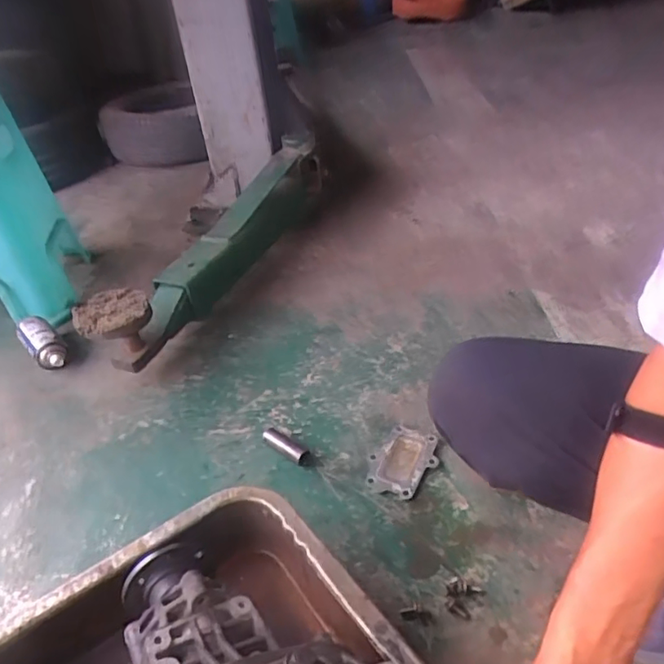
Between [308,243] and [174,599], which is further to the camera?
[308,243]

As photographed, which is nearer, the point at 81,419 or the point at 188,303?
the point at 81,419

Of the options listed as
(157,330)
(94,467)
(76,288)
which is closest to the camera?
(94,467)

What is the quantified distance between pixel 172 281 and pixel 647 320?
0.857 metres

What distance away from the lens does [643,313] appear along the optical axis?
1.184 ft

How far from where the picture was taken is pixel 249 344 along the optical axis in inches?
42.78

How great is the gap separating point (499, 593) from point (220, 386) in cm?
56.1

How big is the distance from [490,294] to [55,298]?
0.904m

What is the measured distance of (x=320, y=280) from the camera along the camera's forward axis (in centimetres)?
126.2

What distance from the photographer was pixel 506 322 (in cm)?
107.4

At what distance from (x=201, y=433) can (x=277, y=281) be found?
46.2cm

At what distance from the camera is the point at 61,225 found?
4.292ft

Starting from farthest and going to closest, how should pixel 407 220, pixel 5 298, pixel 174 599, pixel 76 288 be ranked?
pixel 407 220 → pixel 76 288 → pixel 5 298 → pixel 174 599

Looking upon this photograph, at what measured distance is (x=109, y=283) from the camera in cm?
135.1

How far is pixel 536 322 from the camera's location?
107.1cm

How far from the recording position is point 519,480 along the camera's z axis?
47.3 cm

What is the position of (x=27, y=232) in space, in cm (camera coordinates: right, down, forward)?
(-62.2, -20.4, 112.8)

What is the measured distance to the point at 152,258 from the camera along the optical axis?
1390mm

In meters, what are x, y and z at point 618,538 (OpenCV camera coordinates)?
(0.193, 0.139, 0.372)

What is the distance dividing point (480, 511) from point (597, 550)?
0.377 meters

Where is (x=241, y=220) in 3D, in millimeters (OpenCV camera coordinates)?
(-191, -234, 1160)

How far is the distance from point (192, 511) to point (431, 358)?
1.681 ft

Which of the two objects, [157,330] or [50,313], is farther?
[50,313]
